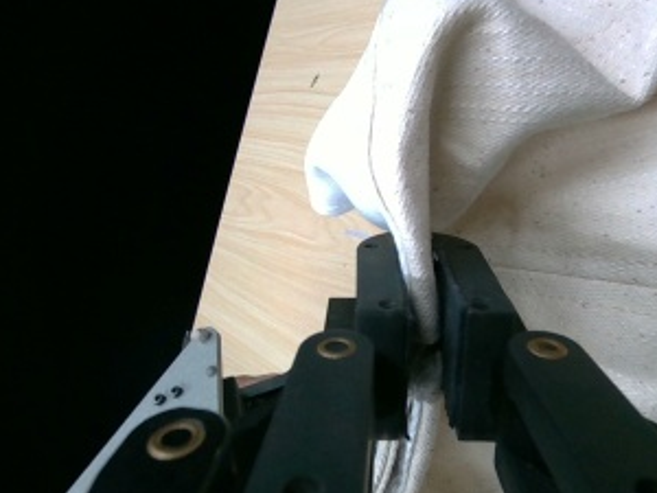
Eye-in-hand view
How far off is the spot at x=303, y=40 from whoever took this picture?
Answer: 48.9 cm
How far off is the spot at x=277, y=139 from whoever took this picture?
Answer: 49.9 cm
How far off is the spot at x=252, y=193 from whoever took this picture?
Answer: 51.9 cm
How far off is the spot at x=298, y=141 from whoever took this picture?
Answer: 47.2 cm
